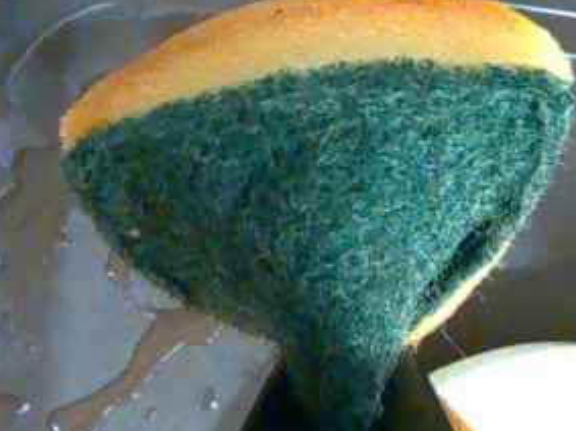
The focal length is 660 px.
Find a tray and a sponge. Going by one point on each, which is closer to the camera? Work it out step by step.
Tray: at (29, 310), depth ~ 16.9 cm
Sponge: at (308, 157), depth ~ 6.8 cm
Depths: 6.8 < 16.9
Closer: sponge
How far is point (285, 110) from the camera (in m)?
0.068
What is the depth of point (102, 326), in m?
0.175
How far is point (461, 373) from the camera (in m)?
0.184
